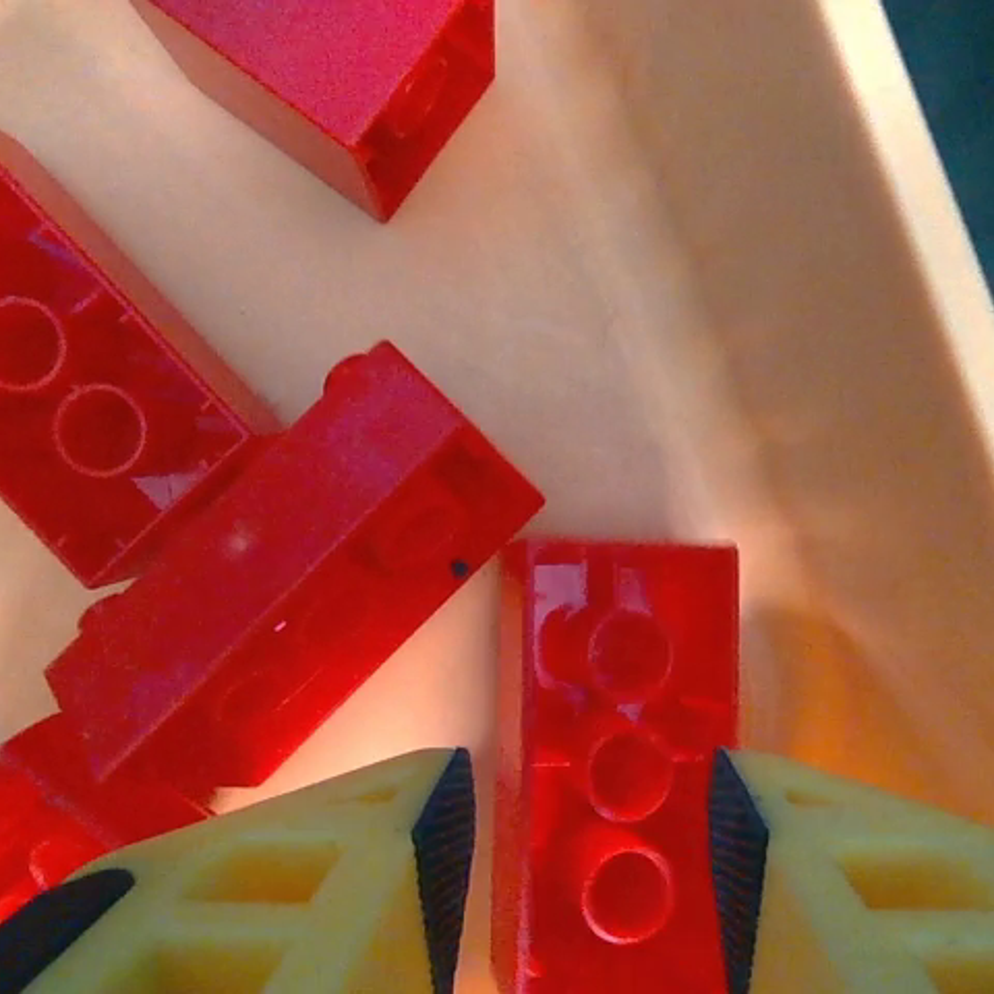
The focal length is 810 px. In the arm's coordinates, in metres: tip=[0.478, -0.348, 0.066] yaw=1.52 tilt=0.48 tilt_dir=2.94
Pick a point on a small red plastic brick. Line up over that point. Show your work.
Small red plastic brick: pixel (199, 674)
Where the gripper would land: (580, 744)
Offset right in the image ~ -0.049 m
Offset up in the image ~ 0.012 m
Image right, in the arm's axes = (cos(yaw), sin(yaw)) = (cos(1.52), sin(1.52)) = (0.051, 0.999)
Image up, in the arm's axes = (-sin(yaw), cos(yaw)) = (-0.999, 0.051)
Move = offset right * image right + offset up * image up = -0.049 * (0.051, 0.999) + 0.012 * (-0.999, 0.051) = (-0.014, -0.048) m
New position = tip + move = (0.478, -0.348) + (-0.014, -0.048) = (0.464, -0.396) m
Distance to move = sqrt((-0.014)**2 + (-0.048)**2) = 0.050 m
Lined up before moving (within 0.02 m)? 0.050 >= 0.02, so no
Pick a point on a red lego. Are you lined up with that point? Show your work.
Red lego: pixel (67, 382)
Where the gripper would land: (580, 744)
Offset right in the image ~ -0.072 m
Offset up in the image ~ 0.049 m
Image right, in the arm's axes = (cos(yaw), sin(yaw)) = (cos(1.52), sin(1.52)) = (0.051, 0.999)
Image up, in the arm's axes = (-sin(yaw), cos(yaw)) = (-0.999, 0.051)
Move = offset right * image right + offset up * image up = -0.072 * (0.051, 0.999) + 0.049 * (-0.999, 0.051) = (-0.053, -0.069) m
New position = tip + move = (0.478, -0.348) + (-0.053, -0.069) = (0.425, -0.417) m
Distance to move = sqrt((-0.053)**2 + (-0.069)**2) = 0.087 m
Lined up (within 0.02 m)? 0.087 >= 0.02, so no
